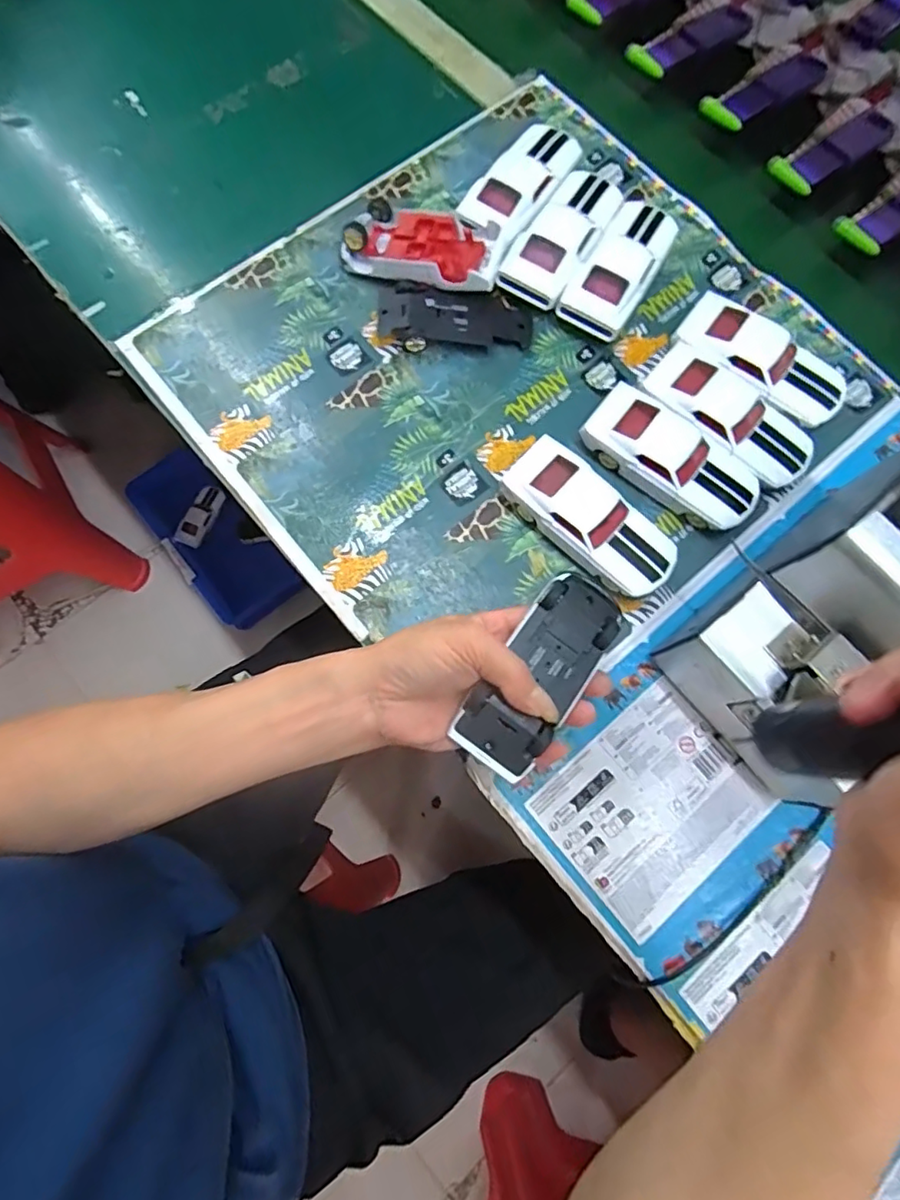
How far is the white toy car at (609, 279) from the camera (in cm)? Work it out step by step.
Edges: (657, 206), (580, 330)
Physical size ~ 11.6 cm
Size in the image = sqrt((657 - 580)**2 + (330 - 206)**2) = 146 px
Focal length ~ 570 px
Distance from the camera = focal length * physical size / size in the image = 570 * 11.6 / 146 = 45.3 cm
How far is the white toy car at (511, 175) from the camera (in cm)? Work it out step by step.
Edges: (562, 130), (477, 230)
Physical size ~ 10.8 cm
Size in the image = sqrt((562 - 477)**2 + (230 - 130)**2) = 131 px
Distance from the camera = focal length * physical size / size in the image = 570 * 10.8 / 131 = 47.0 cm
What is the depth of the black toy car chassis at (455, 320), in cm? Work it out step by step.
Edges: (377, 312), (533, 322)
Physical size ~ 12.2 cm
Size in the image = sqrt((533 - 377)**2 + (322 - 312)**2) = 156 px
Distance from the camera = focal length * physical size / size in the image = 570 * 12.2 / 156 = 44.6 cm
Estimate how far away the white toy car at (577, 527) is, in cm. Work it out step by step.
Edges: (521, 455), (661, 586)
Physical size ~ 13.5 cm
Size in the image = sqrt((661 - 521)**2 + (586 - 455)**2) = 192 px
Distance from the camera = focal length * physical size / size in the image = 570 * 13.5 / 192 = 40.1 cm
